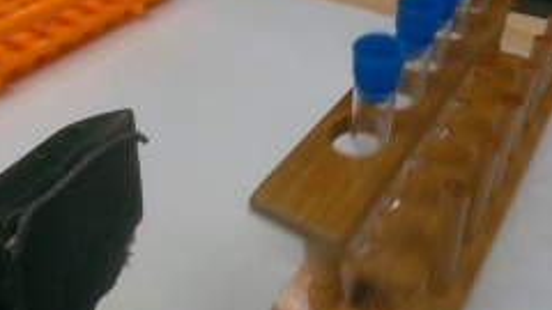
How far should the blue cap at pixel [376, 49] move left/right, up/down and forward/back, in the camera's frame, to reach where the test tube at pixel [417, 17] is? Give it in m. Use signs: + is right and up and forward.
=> +0.015, +0.012, +0.010
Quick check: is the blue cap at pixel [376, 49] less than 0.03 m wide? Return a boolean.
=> True
